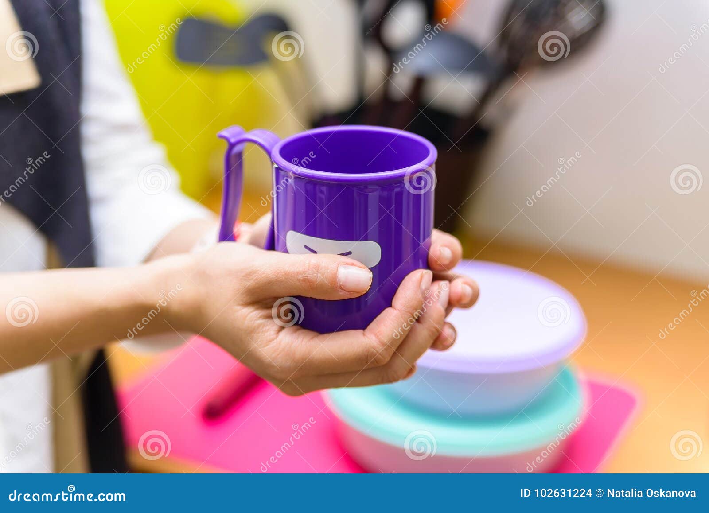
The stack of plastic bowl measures 17.1 centimetres across.
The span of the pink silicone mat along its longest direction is 35.3 centimetres.
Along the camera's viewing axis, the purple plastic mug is 49.4 centimetres out.
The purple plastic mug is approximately 11.4 centimetres in width.
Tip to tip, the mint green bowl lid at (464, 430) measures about 15.4 centimetres.
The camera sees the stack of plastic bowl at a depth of 61.5 centimetres.
